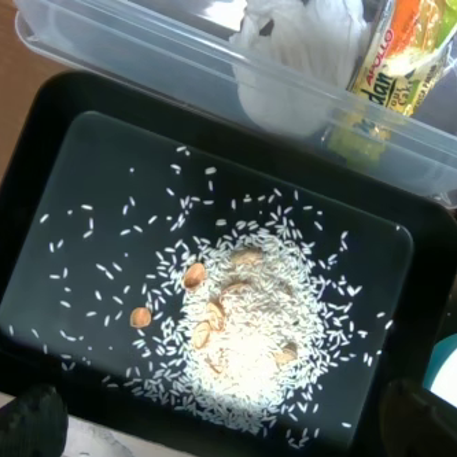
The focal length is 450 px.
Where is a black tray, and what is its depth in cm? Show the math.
Pixel: (103, 129)
Opposite edges: (154, 440), (256, 134)
Size in pixels = √((256 - 154)² + (440 - 134)²) = 323 px
Physical size ≈ 19.4 cm
Distance from the camera = focal length · physical size / size in pixels = 450 · 19.4 / 323 = 27.0 cm
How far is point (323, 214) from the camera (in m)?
0.304
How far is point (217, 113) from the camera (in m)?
0.287
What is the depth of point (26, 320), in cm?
28.3
